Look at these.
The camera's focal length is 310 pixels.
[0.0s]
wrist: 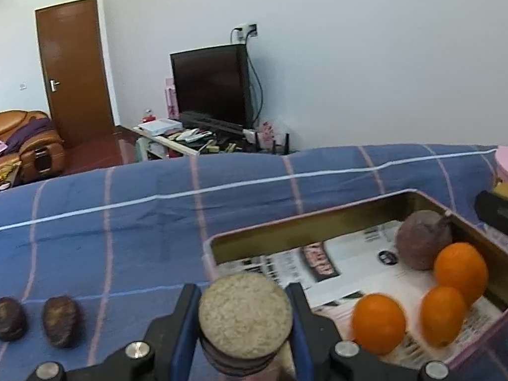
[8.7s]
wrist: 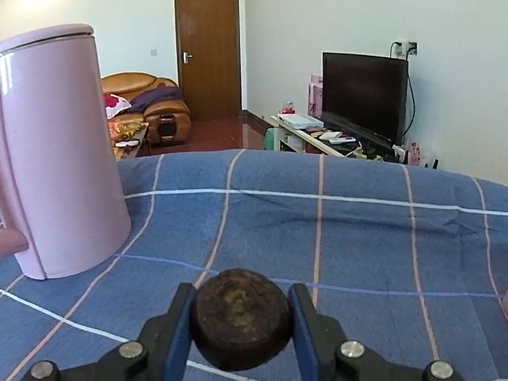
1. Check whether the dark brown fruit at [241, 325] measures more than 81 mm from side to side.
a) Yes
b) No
b
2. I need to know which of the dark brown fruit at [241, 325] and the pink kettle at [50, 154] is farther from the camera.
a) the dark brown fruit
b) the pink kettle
b
